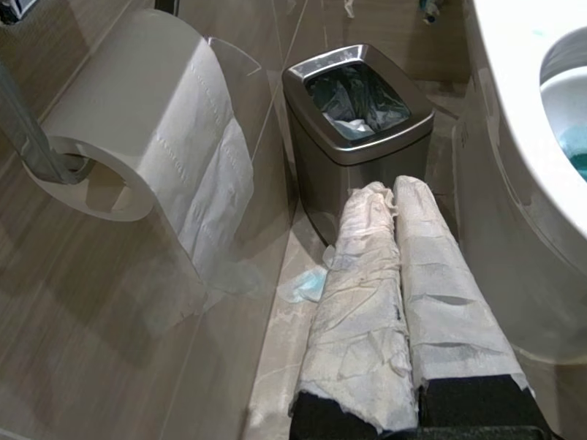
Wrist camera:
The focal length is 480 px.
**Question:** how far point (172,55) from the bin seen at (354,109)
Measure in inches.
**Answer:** Estimated: 23.0 inches.

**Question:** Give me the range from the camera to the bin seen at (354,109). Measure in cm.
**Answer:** 81.5 centimeters or so.

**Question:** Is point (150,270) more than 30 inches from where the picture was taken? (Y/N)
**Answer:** N

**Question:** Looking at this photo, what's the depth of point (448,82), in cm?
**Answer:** Depth: 110.4 centimeters.

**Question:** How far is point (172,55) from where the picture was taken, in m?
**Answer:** It's roughly 0.268 meters from the lens.

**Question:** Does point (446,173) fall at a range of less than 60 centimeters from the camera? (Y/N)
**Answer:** N

